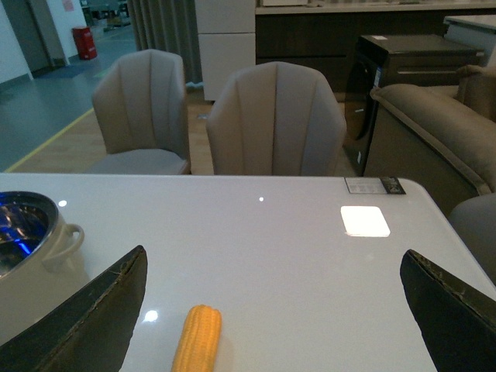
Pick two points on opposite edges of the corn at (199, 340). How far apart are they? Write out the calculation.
Physical size ≈ 4.9 cm
Edges: (180, 336), (218, 345)
Size in pixels = sqrt((218 - 180)^2 + (345 - 336)^2) = 39 px
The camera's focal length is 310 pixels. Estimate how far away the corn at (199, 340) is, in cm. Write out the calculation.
Depth = focal length * physical size / size in pixels = 310 * 4.9 / 39 = 38.9 cm
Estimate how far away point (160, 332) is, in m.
0.44
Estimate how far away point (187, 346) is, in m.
0.38
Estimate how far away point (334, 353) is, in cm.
42.4
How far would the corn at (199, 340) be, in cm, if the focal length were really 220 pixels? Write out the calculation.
Depth = focal length * physical size / size in pixels = 220 * 4.9 / 39 = 27.6 cm
